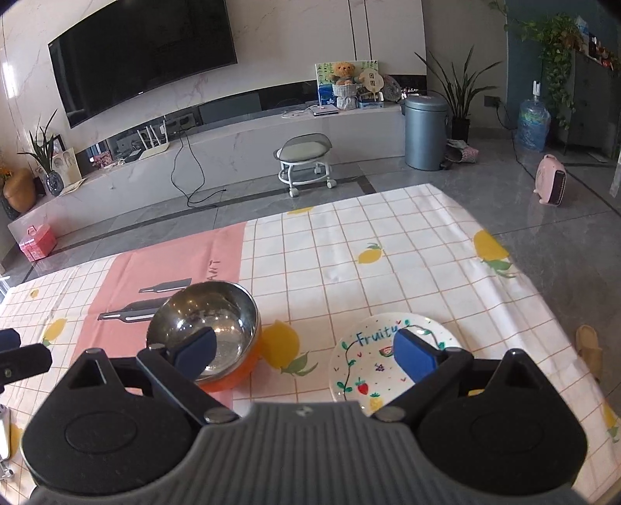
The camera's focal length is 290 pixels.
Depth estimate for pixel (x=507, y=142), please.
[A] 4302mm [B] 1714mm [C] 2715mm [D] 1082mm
B
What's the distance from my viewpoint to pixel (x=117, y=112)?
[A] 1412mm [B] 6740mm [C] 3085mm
A
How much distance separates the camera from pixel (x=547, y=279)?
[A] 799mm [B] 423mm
A
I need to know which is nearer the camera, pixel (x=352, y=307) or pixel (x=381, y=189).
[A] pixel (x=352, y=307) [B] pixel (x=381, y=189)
A
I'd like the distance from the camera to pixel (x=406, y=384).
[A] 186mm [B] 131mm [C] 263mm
C
